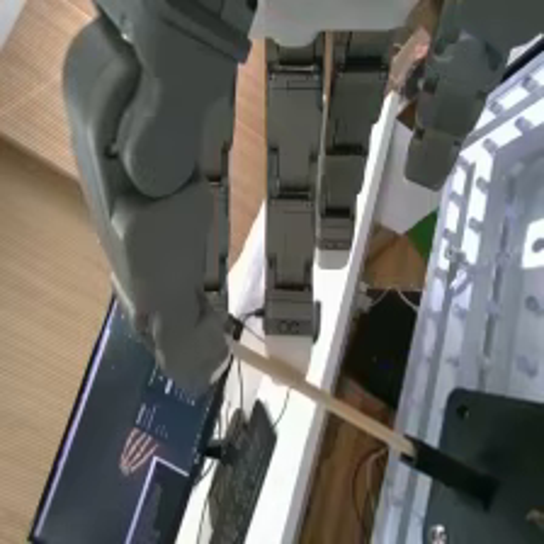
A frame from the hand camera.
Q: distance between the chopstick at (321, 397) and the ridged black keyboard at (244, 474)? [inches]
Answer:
23.1
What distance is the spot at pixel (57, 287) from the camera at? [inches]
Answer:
90.3
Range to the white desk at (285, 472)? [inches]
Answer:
21.1
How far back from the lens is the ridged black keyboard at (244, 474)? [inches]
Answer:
26.8
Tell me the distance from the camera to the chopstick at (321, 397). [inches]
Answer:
6.6
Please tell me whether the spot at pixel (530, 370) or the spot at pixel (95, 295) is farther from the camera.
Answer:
spot at pixel (95, 295)
